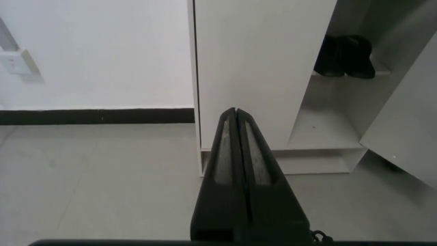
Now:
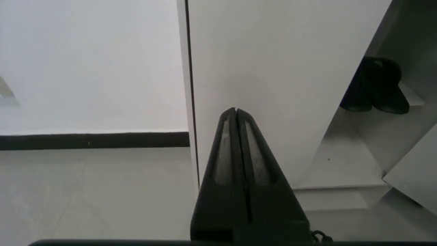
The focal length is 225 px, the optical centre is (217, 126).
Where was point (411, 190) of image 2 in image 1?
[380, 148]
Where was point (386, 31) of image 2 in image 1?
[361, 14]
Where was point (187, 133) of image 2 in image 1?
[192, 110]
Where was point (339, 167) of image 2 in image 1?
[322, 132]
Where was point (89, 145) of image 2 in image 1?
[102, 120]
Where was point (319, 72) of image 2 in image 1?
[296, 37]
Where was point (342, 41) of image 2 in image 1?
[311, 10]
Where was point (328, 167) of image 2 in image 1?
[312, 132]
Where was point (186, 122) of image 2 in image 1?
[191, 100]
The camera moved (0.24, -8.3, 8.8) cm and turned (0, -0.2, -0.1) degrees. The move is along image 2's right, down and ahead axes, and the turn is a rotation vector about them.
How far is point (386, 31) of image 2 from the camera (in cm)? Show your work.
Same point in image 1: (361, 14)
Lens distortion: small
With the camera's turn undone = (361, 14) rotated by (0, 0.2, 0.1) degrees = (362, 14)
Shift in x = 362 - 386 = -24 px
Pixels from centre = 362 - 217 = 145 px
Depth = (focal length · move right - pixels from centre · move ahead) / shift = (225 · 0.24 - 145 · 8.8) / (-24) = (54 - 1276) / (-24) = -1222 / (-24) = 50.9 cm
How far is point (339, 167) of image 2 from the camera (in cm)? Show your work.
Same point in image 1: (322, 132)
Lens distortion: small
With the camera's turn undone = (322, 132) rotated by (0, 0.2, 0.1) degrees = (323, 132)
Shift in y = 132 - 167 = -35 px
Pixels from centre = 132 - 126 = 6 px
Depth = (focal length · move down - pixels from centre · move ahead) / shift = (225 · (-8.3) - 6 · 8.8) / (-35) = (-1867.5 - 52.8) / (-35) = -1920.3 / (-35) = 54.9 cm
